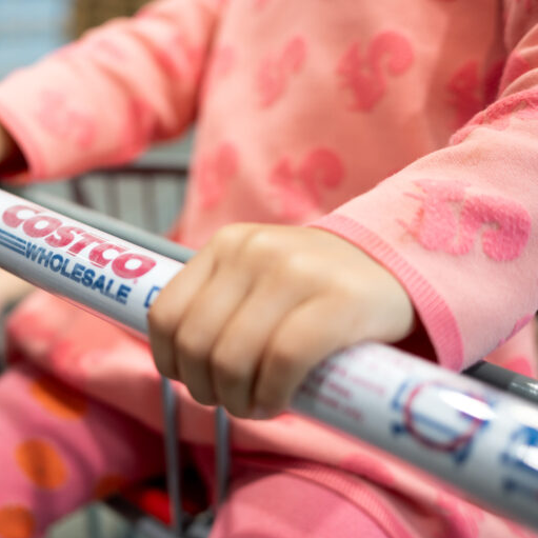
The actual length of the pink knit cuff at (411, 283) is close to 6.8 cm.
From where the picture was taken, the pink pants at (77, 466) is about 48.9 cm away.
